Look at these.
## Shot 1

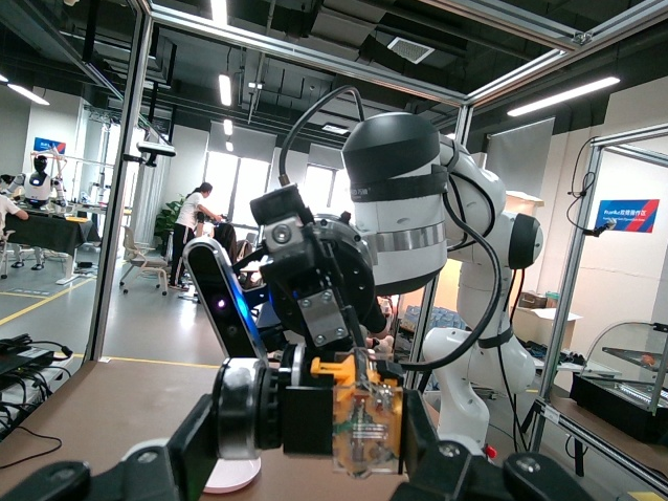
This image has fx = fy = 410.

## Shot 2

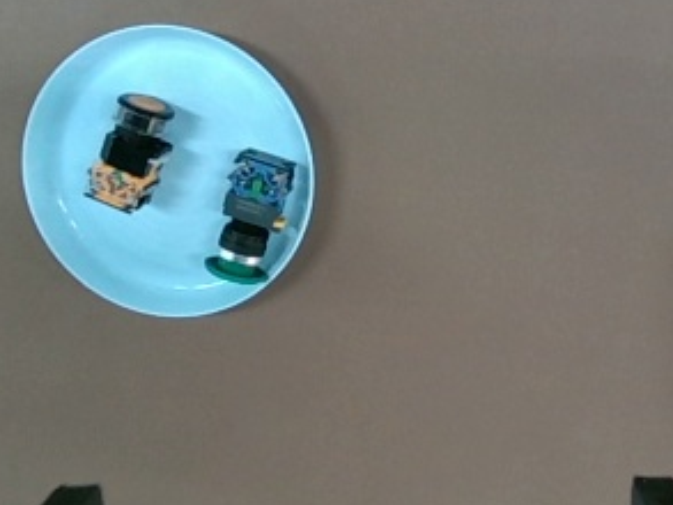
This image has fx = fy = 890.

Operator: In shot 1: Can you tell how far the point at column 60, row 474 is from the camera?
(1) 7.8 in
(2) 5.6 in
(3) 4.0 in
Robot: (3) 4.0 in
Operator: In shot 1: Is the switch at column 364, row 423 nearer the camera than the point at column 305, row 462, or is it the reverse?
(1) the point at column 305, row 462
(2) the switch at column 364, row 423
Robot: (2) the switch at column 364, row 423
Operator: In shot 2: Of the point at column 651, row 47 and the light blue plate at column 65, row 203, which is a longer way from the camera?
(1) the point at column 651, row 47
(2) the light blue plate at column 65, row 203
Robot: (2) the light blue plate at column 65, row 203
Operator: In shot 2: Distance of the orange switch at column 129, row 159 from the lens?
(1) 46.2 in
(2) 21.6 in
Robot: (2) 21.6 in
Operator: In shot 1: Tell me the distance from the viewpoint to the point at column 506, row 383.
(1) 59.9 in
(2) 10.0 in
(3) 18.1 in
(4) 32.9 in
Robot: (4) 32.9 in
